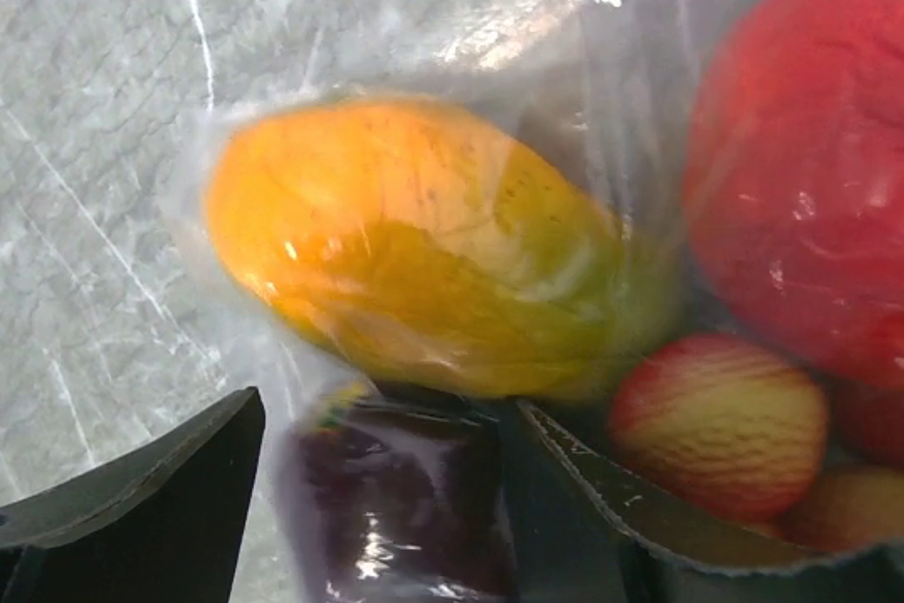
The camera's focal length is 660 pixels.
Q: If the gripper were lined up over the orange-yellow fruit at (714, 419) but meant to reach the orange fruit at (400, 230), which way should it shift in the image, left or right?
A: Left.
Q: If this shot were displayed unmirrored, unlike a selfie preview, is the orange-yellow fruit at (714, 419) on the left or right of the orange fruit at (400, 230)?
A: Right.
